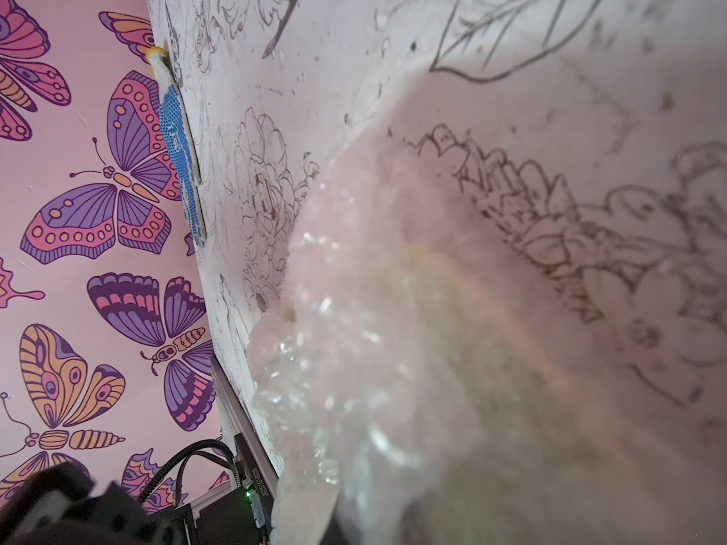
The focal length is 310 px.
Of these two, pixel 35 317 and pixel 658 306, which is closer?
pixel 658 306

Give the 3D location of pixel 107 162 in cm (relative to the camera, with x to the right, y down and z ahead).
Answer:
(-39.5, -15.9, 48.6)

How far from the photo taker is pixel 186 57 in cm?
29.9

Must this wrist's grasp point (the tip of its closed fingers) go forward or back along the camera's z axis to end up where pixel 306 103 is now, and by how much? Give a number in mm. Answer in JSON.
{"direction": "forward", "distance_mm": 35}

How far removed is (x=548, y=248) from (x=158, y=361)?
0.680 meters

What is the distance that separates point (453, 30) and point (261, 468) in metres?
0.443

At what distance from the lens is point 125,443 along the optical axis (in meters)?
0.574

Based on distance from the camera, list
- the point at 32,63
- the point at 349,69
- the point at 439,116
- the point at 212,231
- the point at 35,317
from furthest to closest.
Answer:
the point at 35,317 > the point at 32,63 > the point at 212,231 > the point at 349,69 > the point at 439,116

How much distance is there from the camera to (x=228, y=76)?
208 millimetres

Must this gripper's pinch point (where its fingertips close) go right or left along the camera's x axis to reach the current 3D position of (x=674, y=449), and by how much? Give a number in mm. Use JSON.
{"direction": "right", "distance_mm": 50}

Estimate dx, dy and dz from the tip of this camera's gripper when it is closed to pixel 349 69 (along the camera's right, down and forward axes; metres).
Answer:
(-0.009, -0.113, 0.008)

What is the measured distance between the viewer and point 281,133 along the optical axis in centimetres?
15.8

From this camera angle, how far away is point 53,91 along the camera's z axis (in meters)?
0.440

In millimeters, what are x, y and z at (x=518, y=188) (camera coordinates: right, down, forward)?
(34, -17, 65)

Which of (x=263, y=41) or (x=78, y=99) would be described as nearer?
(x=263, y=41)

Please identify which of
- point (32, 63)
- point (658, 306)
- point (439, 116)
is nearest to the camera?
point (658, 306)

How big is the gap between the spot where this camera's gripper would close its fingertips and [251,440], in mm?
390

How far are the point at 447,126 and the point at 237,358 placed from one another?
0.376 metres

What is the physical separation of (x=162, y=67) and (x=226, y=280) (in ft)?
0.792

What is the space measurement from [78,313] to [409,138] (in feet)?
2.056

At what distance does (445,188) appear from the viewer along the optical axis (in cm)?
8.0

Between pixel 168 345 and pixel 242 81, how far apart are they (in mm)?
542

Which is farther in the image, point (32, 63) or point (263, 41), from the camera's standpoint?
point (32, 63)

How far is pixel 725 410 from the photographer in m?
0.045

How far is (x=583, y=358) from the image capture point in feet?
0.197

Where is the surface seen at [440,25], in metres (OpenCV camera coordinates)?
(0.019, -0.056, 0.072)

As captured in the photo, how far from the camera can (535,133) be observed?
0.060 meters
